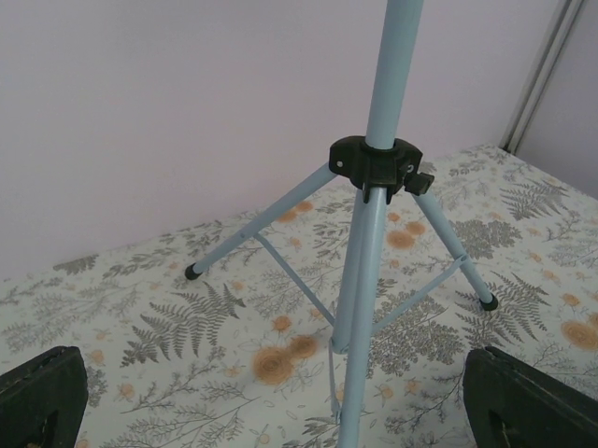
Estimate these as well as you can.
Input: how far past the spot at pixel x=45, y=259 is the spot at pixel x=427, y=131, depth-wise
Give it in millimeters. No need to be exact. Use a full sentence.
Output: The spot at pixel x=427, y=131 is more remote from the camera than the spot at pixel x=45, y=259 by 232 millimeters.
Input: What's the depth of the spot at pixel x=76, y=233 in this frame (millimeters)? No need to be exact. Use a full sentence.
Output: The spot at pixel x=76, y=233 appears at a camera distance of 515 millimeters.
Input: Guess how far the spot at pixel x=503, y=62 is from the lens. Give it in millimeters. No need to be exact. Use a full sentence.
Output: The spot at pixel x=503, y=62 has a depth from the camera of 733 millimeters.
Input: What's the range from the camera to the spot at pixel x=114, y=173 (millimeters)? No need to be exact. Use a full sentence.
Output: In this image, the depth of the spot at pixel x=114, y=173 is roughly 493 millimeters.
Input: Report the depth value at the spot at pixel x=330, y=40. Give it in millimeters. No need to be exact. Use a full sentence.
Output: The spot at pixel x=330, y=40 is at a depth of 538 millimeters.
